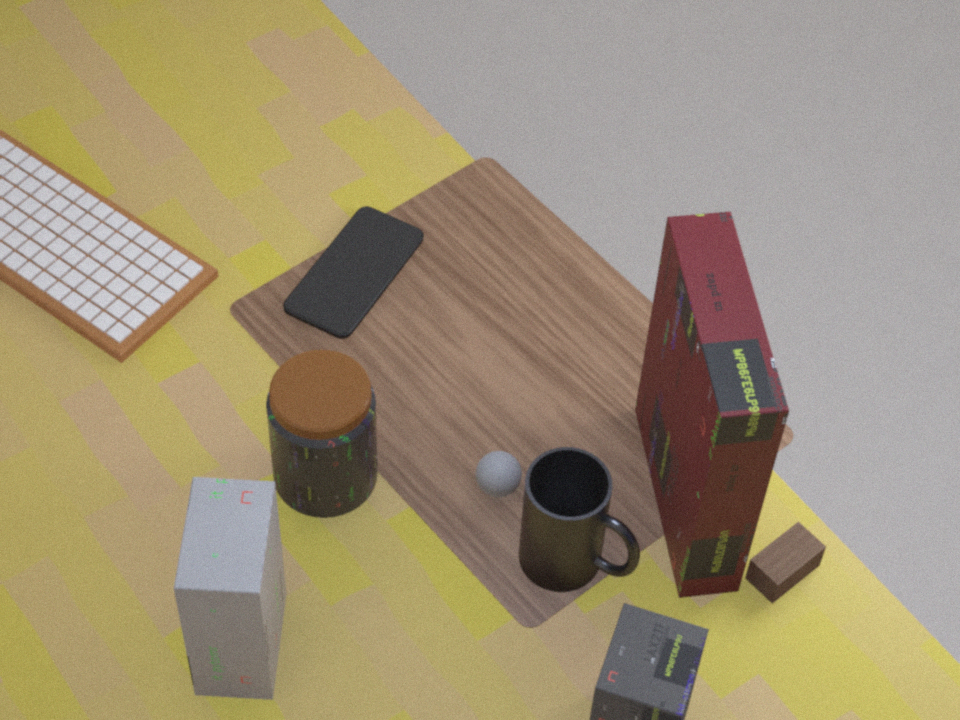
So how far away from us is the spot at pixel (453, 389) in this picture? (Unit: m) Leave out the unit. 1.68
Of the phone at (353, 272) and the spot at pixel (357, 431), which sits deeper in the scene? phone at (353, 272)
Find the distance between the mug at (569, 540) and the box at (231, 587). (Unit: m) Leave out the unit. 0.29
